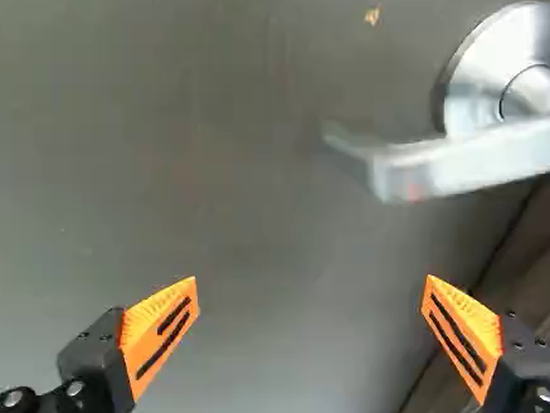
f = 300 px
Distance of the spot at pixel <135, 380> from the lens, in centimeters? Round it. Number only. 13
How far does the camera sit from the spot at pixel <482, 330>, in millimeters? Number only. 120
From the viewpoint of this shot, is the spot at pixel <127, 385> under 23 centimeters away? yep
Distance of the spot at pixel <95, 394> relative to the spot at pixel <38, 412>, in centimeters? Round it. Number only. 2
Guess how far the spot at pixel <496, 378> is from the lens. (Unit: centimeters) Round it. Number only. 10
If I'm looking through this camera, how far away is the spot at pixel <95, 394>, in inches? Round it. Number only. 4
